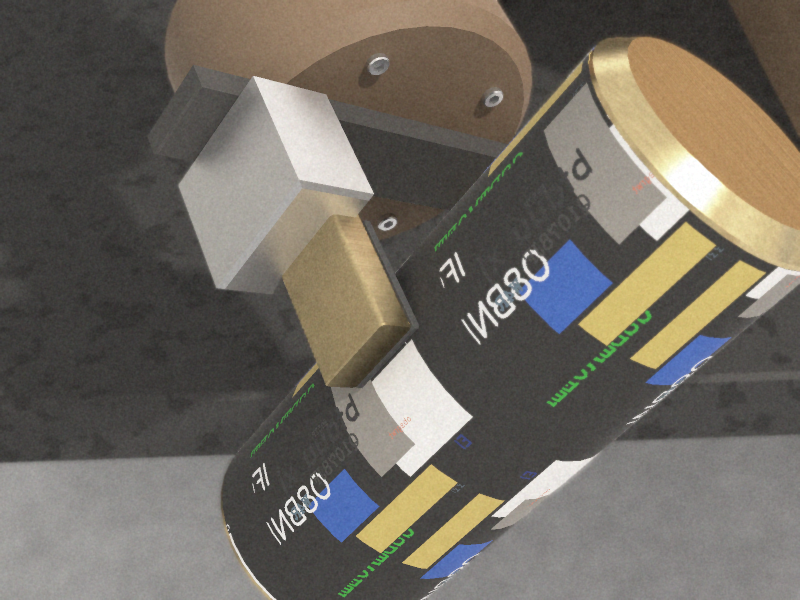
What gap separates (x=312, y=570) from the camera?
244 millimetres

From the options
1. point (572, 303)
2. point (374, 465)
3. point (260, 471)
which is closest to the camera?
point (572, 303)

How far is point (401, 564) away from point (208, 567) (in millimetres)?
1194

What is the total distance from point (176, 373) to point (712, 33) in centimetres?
33.7

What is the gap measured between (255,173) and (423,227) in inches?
9.91

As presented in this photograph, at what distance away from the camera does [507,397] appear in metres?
0.210

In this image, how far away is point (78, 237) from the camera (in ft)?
1.577

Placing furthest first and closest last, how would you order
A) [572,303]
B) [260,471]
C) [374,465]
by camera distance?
1. [260,471]
2. [374,465]
3. [572,303]

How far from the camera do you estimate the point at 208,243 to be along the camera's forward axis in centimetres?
23.5

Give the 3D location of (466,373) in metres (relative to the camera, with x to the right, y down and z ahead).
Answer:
(0.012, 0.013, 0.212)

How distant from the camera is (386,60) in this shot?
0.810ft

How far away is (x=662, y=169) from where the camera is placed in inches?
7.25

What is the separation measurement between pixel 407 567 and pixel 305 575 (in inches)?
0.85

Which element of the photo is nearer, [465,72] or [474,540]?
[474,540]

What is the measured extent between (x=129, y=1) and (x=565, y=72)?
0.254 meters

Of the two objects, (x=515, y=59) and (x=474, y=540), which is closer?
(x=474, y=540)

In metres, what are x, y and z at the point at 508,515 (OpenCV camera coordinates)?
(0.021, 0.042, 0.234)

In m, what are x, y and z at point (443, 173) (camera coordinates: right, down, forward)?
(0.010, -0.029, 0.277)

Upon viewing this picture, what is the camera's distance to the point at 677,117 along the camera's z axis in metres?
0.192

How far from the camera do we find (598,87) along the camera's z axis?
0.633 feet

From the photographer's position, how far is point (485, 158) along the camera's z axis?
0.279 metres

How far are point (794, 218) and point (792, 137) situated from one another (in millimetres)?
341

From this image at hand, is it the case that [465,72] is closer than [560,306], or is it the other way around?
[560,306]
